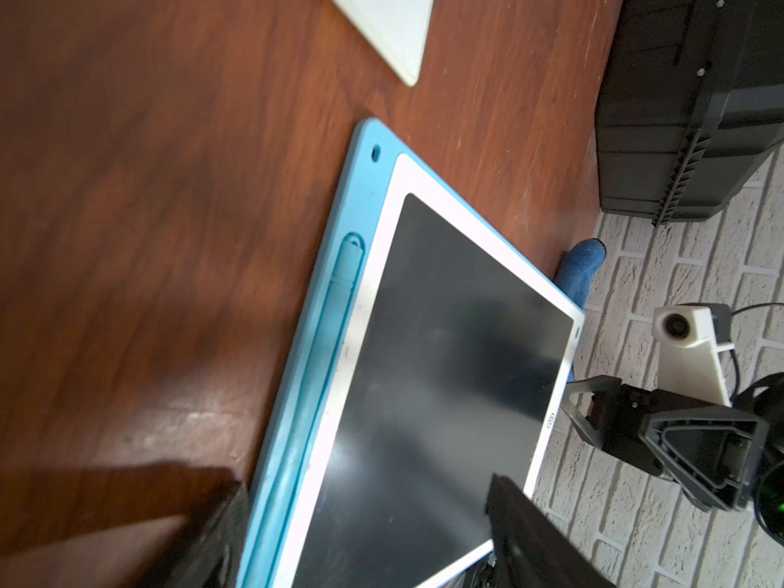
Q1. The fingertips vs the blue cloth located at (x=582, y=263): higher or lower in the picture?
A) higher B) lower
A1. B

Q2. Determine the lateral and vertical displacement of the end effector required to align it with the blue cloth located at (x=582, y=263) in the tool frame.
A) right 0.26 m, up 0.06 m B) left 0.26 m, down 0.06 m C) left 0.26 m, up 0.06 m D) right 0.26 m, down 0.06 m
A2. D

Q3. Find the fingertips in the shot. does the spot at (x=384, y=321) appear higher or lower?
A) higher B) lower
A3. A

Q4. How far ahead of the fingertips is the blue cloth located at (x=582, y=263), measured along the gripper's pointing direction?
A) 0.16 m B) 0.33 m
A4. B

